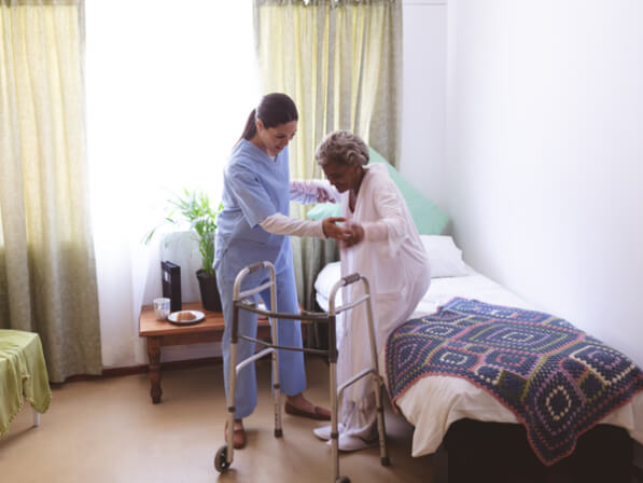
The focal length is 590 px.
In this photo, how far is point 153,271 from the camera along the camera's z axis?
12.1ft

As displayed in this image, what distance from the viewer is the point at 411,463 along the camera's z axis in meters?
2.54

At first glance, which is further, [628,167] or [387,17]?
[387,17]

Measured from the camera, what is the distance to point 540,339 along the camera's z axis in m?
2.33

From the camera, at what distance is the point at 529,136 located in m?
3.12

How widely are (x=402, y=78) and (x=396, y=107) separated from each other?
19 centimetres

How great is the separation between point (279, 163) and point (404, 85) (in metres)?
1.63

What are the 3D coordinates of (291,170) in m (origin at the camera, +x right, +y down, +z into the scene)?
(-0.19, -0.45, 3.75)

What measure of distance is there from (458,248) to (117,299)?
2215 millimetres

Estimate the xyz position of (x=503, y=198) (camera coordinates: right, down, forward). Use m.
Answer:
(1.03, -0.24, 3.40)

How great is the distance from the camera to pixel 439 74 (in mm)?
4015

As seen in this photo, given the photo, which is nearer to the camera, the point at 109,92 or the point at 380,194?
the point at 380,194

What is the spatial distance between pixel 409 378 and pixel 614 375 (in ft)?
2.25

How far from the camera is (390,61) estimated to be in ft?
12.5

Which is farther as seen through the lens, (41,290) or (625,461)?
(41,290)

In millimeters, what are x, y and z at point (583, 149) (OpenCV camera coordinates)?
(1158, -408, 2665)

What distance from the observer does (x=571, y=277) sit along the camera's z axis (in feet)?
9.08

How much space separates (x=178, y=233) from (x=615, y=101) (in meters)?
2.48

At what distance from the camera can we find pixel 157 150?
361 centimetres

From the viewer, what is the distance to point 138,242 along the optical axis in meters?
3.63

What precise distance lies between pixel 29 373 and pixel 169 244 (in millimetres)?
1154
